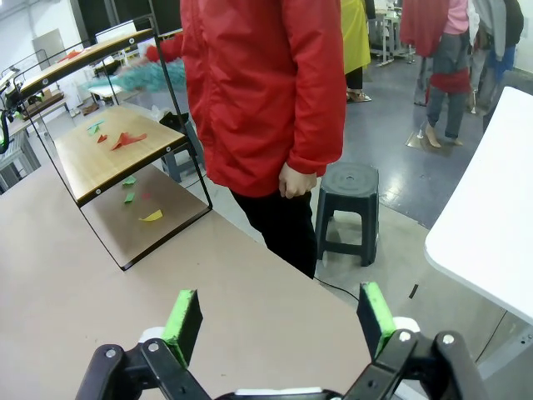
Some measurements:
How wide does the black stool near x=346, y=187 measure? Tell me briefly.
Around 10.9 in, I'd say.
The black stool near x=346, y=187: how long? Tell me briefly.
17.4 in end to end.
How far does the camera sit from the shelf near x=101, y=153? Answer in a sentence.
Its depth is about 19.0 in.
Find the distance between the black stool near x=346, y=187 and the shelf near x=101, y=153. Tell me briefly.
Around 40.4 in.
